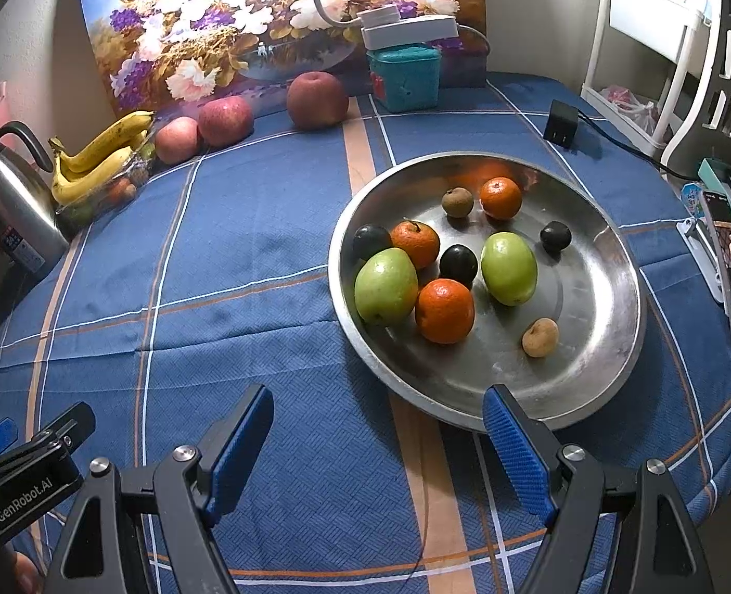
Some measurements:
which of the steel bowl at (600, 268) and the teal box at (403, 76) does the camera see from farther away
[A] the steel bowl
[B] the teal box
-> B
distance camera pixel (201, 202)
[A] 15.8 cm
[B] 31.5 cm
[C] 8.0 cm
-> B
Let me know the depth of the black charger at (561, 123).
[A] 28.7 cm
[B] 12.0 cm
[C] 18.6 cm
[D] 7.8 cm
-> A
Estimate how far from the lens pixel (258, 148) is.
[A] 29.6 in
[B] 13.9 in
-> B
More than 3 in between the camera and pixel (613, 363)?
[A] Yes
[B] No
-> A
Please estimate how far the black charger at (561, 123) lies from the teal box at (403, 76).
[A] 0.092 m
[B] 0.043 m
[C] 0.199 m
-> C
